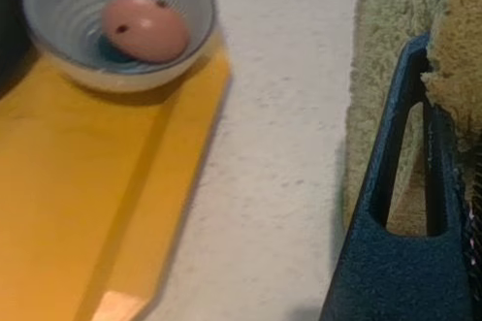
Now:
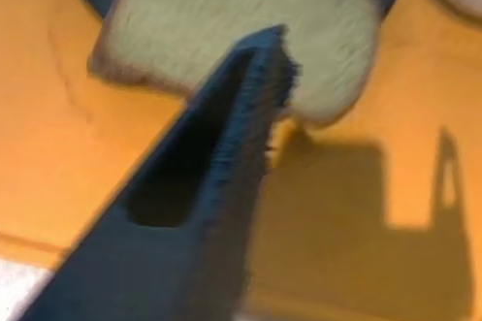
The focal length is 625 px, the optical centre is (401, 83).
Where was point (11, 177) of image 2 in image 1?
out of view
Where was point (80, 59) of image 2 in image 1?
out of view
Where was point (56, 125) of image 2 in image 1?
out of view
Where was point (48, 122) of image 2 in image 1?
out of view
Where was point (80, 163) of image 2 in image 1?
out of view
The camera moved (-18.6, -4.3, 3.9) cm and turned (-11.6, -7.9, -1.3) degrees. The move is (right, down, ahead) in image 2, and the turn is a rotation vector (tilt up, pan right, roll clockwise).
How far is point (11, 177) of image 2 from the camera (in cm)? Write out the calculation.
Match in image 1: out of view, so can't triangulate
Depth by eye ≈ 29.9 cm
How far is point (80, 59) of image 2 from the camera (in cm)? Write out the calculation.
Match in image 1: out of view, so can't triangulate
Depth by eye ≈ 32.8 cm
